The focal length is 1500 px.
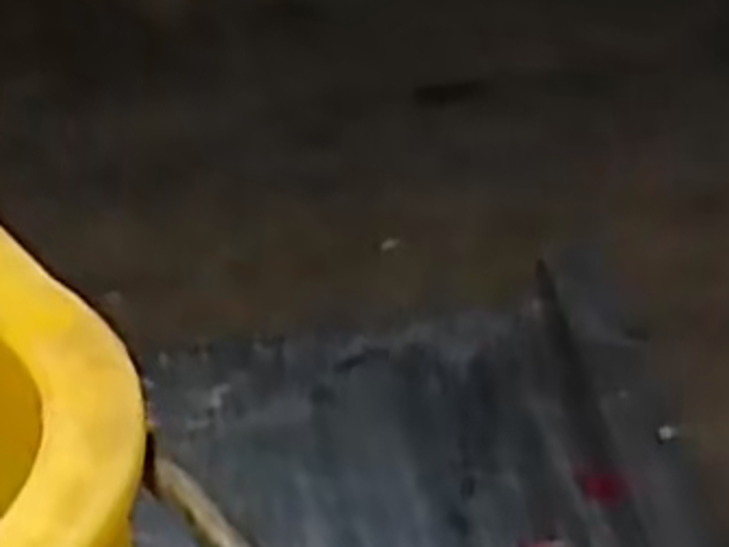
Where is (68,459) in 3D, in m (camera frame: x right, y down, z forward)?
(-0.060, 0.038, 0.303)

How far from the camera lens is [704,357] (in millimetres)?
2130

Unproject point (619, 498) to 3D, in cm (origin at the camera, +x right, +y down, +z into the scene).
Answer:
(11.8, 10.4, 69.3)

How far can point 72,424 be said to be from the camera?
1.022 ft

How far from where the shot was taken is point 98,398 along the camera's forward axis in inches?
12.48

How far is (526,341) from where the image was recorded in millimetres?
773

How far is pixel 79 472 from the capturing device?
0.984 feet

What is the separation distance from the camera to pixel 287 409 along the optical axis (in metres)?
0.76

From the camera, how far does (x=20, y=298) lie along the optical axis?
0.35 metres

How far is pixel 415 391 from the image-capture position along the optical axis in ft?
2.50

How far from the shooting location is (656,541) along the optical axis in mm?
611

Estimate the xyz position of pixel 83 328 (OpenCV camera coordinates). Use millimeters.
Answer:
(-63, 13, 335)
